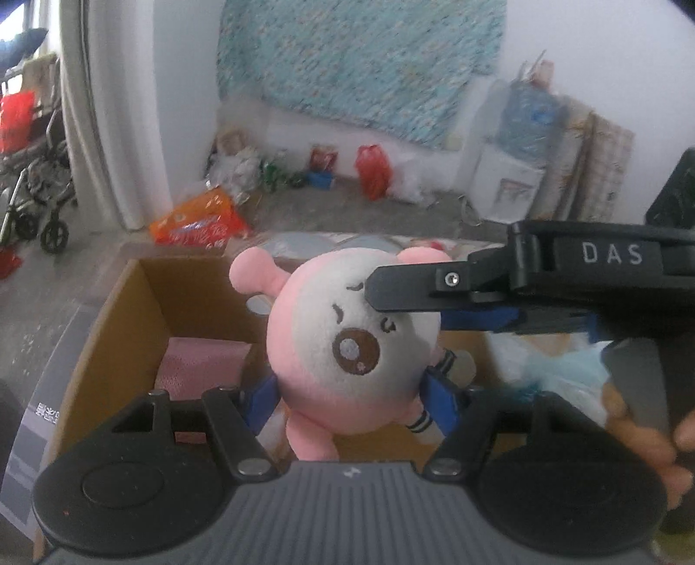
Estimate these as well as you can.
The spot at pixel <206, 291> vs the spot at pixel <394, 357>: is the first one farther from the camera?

yes

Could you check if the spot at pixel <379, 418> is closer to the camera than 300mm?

yes

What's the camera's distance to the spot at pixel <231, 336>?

approximately 312mm

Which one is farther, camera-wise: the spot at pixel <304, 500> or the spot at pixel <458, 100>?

the spot at pixel <458, 100>

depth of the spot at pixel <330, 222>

approximately 1387mm

